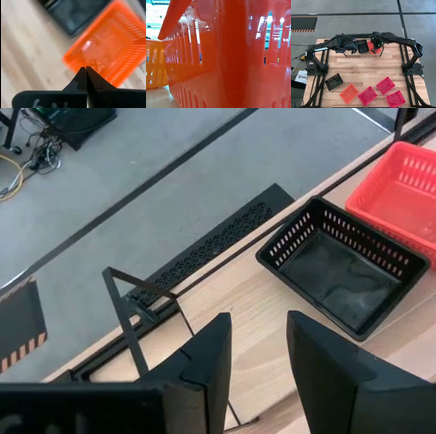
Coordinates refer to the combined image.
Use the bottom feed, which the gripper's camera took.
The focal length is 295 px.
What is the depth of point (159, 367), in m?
0.07
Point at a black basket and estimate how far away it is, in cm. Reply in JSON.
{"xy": [344, 267], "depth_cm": 38.6}
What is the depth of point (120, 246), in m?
1.77
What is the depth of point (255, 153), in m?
1.73
